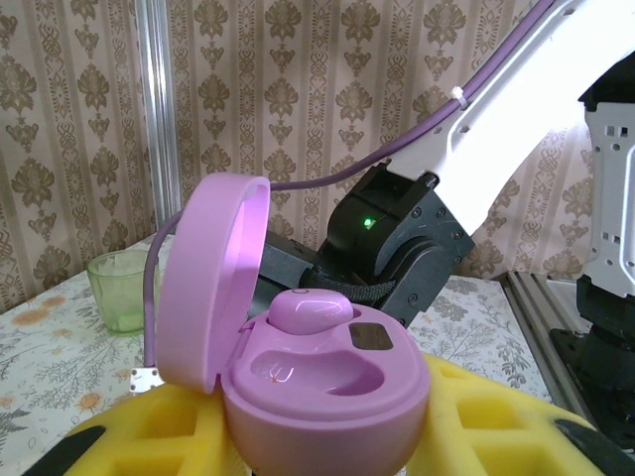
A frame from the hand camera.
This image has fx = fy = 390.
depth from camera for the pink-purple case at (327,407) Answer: Somewhere near 0.058 metres.
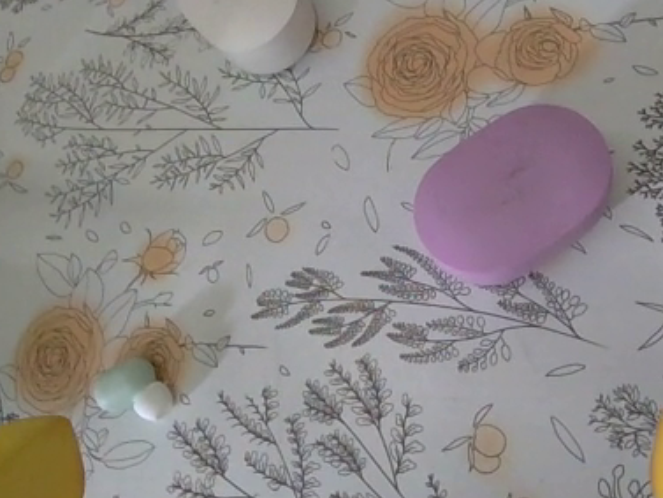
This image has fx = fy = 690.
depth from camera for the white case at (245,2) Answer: Somewhere near 0.242 metres.
